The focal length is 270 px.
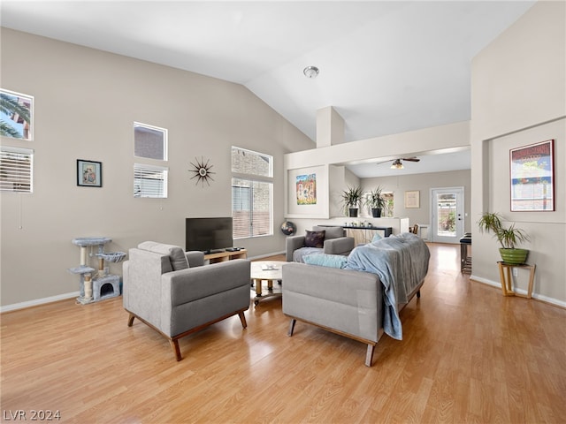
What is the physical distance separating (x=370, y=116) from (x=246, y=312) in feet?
18.5

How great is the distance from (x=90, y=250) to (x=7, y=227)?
963 millimetres

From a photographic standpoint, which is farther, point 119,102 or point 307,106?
point 307,106

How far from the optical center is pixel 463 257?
17.5ft

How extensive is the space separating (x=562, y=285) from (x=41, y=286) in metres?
6.99

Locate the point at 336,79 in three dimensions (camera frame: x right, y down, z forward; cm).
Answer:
(115, -284, 573)

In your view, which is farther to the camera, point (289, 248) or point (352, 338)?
point (289, 248)

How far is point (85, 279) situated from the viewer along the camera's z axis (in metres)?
3.75

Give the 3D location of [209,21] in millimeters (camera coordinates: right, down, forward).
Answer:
(-1048, -2705, 3783)

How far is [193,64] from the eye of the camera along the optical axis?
505 cm

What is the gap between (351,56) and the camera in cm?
504

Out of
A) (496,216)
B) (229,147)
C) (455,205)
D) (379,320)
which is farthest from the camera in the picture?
(455,205)

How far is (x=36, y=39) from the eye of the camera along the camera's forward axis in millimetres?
3607

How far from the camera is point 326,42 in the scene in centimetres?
479

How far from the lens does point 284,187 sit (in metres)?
7.54

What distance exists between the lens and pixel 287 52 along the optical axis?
496 centimetres

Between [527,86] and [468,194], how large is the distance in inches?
242

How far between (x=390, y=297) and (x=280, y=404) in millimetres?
1147

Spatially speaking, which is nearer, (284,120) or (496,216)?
(496,216)

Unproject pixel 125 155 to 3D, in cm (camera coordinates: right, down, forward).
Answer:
(-263, -93, 444)

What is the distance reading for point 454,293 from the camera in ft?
13.0

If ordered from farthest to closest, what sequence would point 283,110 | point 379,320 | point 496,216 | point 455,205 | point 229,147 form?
1. point 455,205
2. point 283,110
3. point 229,147
4. point 496,216
5. point 379,320

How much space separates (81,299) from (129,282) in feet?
5.26
